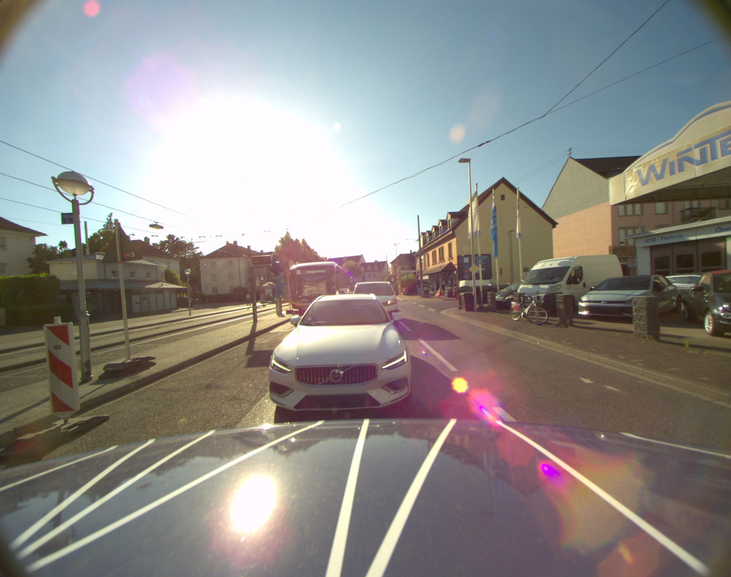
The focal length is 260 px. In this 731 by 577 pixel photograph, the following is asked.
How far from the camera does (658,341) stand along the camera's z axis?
5.80m

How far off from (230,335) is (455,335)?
8264mm

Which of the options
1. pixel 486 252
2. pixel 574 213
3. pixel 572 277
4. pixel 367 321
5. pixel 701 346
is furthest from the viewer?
pixel 574 213

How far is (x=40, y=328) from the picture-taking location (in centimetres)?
1721

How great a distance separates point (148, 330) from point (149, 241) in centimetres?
6371

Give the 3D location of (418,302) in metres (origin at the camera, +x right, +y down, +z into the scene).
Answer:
(5.01, 1.08, 24.91)

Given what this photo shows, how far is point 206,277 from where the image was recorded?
193 ft

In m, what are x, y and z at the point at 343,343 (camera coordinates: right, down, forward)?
(-0.33, 0.73, 3.60)

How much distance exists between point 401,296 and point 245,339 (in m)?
30.1

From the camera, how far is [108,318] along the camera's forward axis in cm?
2243

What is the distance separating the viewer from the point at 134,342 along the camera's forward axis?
965 centimetres

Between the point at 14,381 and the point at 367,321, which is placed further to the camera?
the point at 14,381

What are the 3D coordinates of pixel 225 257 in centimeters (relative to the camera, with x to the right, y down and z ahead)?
(-3238, -761, 5868)

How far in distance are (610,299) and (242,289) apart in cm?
5448

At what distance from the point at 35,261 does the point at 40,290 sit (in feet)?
62.0

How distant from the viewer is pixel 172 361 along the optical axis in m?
6.32

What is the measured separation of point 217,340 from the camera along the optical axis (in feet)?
29.2

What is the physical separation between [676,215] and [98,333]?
5232 cm

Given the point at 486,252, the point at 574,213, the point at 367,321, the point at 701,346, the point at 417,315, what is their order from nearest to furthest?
the point at 367,321, the point at 701,346, the point at 417,315, the point at 486,252, the point at 574,213

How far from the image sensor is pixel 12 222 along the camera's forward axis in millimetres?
30504

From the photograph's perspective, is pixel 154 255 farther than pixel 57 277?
Yes

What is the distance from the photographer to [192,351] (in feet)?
24.3

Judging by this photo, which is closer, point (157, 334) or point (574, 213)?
point (157, 334)
